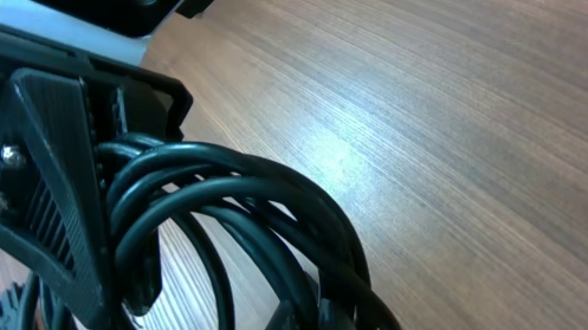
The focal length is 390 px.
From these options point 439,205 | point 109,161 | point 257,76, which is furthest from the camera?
point 257,76

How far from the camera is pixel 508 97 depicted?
0.380 m

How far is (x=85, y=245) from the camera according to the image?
0.365 feet

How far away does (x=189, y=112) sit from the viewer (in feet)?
1.874

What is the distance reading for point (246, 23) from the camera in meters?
0.608

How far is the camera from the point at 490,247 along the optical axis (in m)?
0.327

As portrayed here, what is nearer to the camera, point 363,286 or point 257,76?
point 363,286

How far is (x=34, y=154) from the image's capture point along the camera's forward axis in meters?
0.121

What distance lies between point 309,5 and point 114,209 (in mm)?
518

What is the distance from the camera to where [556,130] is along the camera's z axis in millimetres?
346

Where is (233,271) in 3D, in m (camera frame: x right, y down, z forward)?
(-0.066, 0.118, 0.424)

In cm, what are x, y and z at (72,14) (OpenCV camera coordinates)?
(-7.7, -5.2, 13.8)

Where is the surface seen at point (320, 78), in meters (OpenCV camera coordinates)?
(0.034, -0.110, 0.496)

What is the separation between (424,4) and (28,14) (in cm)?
44.9

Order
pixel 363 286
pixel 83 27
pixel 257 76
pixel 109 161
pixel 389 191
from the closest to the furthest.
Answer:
pixel 363 286
pixel 109 161
pixel 83 27
pixel 389 191
pixel 257 76

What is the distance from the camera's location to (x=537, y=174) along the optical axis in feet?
1.104

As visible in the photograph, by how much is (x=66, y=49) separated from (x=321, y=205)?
0.115 m

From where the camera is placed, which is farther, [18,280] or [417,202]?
[18,280]

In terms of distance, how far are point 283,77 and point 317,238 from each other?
0.444 metres

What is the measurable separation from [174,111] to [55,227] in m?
0.081

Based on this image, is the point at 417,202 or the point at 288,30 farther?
the point at 288,30

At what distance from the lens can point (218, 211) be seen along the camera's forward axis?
102 millimetres

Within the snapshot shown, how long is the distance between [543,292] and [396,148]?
189 millimetres
